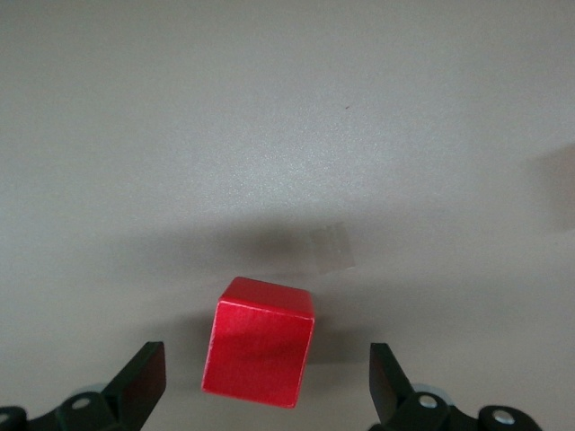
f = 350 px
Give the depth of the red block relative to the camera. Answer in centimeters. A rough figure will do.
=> about 17 centimetres
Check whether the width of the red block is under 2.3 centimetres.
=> no
